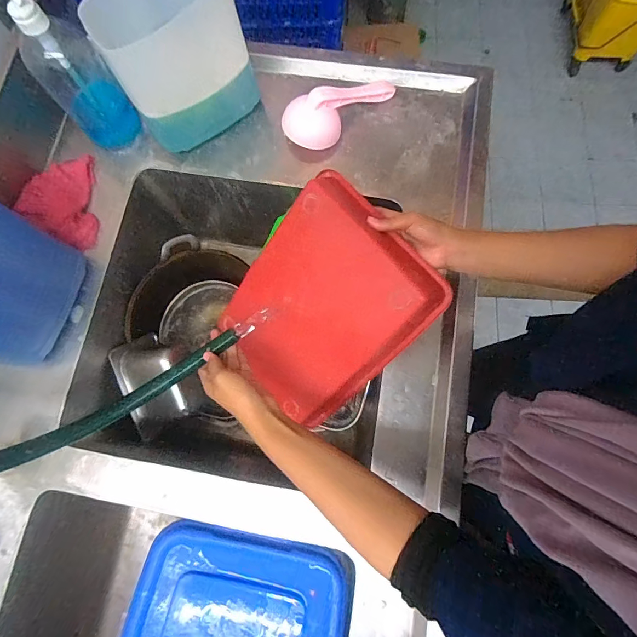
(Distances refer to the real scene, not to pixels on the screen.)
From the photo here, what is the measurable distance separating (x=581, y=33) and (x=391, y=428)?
1.615m

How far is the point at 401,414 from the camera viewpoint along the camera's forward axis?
0.538 m

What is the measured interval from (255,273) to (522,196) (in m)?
1.275

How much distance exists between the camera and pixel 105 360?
63.6 cm

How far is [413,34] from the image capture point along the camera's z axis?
143.3 cm

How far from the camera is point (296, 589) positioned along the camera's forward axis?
51.9 centimetres

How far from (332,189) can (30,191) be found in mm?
460

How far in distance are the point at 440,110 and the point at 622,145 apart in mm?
1270

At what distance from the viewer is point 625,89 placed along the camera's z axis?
142.4 cm

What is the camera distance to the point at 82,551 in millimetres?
722

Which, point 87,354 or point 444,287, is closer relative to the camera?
point 444,287

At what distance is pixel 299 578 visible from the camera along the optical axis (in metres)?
0.524

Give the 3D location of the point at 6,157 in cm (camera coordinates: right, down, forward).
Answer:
(-54.2, -28.2, 65.2)

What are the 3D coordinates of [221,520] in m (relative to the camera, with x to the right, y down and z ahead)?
(-0.130, 0.268, 0.515)

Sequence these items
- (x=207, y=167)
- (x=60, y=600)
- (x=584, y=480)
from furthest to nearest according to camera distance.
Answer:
(x=60, y=600) → (x=207, y=167) → (x=584, y=480)

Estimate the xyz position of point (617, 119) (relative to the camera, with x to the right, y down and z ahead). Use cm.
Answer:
(114.2, -76.6, 142.5)

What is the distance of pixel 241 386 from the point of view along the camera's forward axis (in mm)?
444

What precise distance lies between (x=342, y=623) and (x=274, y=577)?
112 millimetres

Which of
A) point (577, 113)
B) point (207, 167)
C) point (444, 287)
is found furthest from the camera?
point (577, 113)

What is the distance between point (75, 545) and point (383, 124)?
93.9 cm

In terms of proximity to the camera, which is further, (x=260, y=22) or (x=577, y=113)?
(x=577, y=113)

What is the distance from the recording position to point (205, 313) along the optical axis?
2.456ft

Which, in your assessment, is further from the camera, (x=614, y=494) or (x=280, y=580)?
(x=280, y=580)
